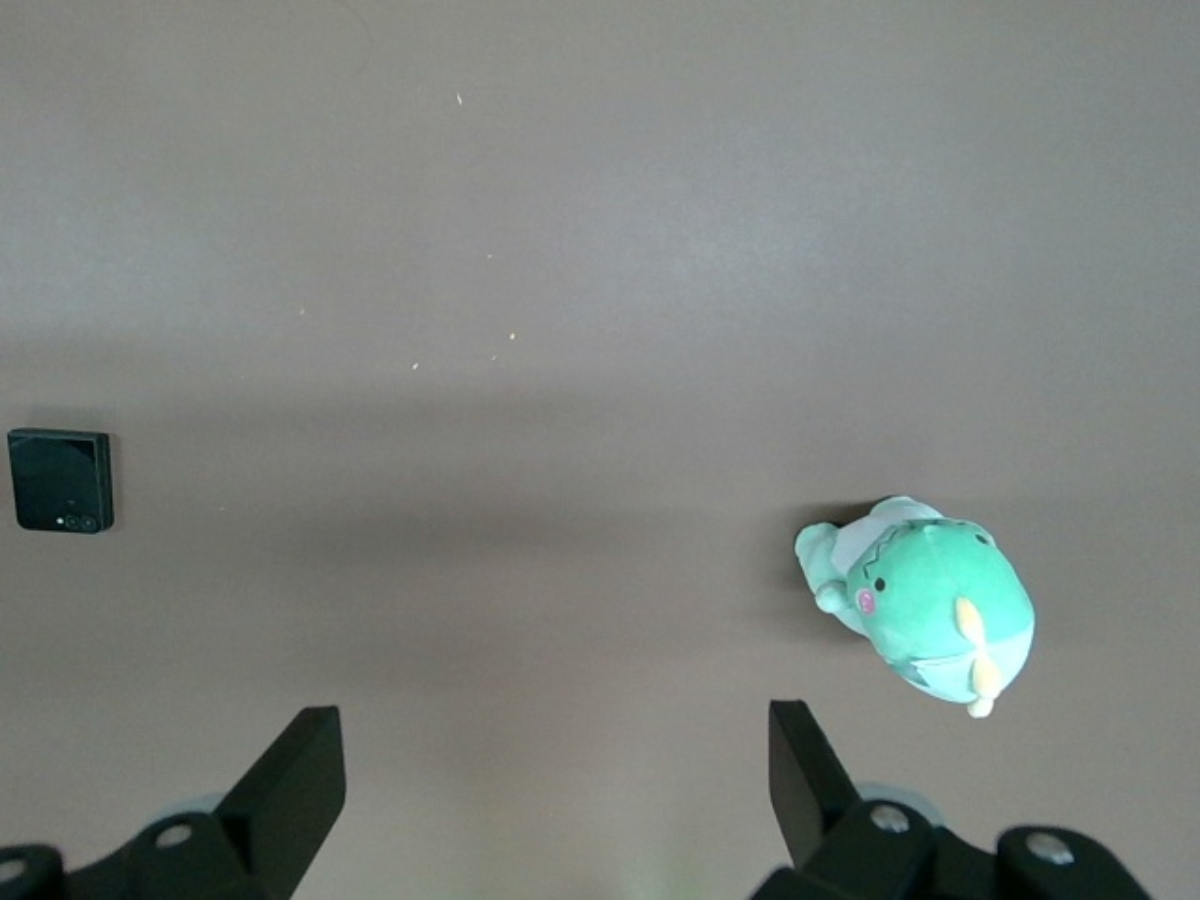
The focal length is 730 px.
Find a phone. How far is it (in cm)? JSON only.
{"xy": [60, 480], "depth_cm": 58.7}
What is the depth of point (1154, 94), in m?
0.522
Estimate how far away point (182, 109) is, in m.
0.543
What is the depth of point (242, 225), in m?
0.559
